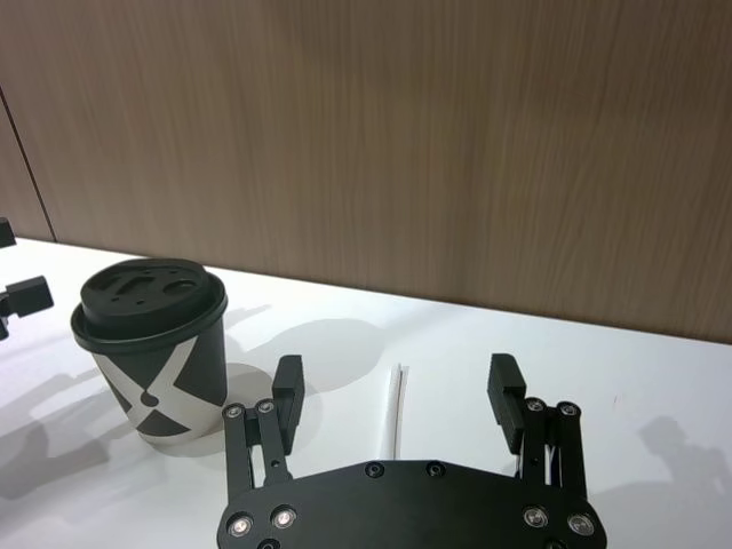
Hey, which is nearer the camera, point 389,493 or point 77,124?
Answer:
point 389,493
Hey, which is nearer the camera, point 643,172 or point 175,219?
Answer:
point 643,172
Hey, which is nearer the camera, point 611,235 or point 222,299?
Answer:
point 222,299
